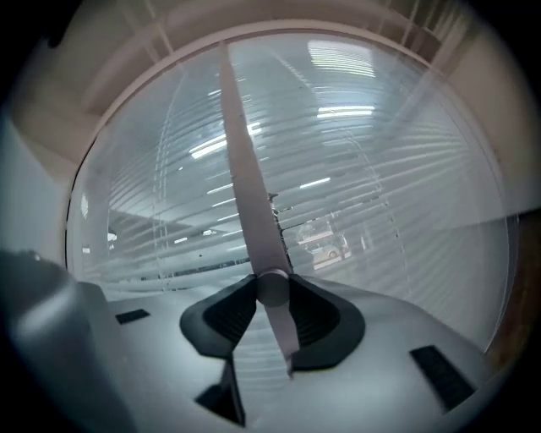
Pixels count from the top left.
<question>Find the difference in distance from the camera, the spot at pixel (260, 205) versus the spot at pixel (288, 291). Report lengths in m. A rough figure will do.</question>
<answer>0.02 meters.</answer>
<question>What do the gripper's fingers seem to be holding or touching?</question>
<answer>They seem to be closed around a small, round, greyish knob-like piece.</answer>
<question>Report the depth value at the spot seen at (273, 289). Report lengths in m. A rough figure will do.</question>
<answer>0.11 meters.</answer>
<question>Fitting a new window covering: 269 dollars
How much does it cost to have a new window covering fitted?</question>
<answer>269 dollars</answer>
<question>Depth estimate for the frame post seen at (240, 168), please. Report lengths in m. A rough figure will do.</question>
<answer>0.14 meters.</answer>
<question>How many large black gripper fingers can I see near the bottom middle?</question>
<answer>Two fingers</answer>
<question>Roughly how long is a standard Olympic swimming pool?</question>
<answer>A standard Olympic swimming pool is 50 metres long.</answer>
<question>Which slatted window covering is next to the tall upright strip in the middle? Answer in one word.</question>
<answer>Blinds</answer>
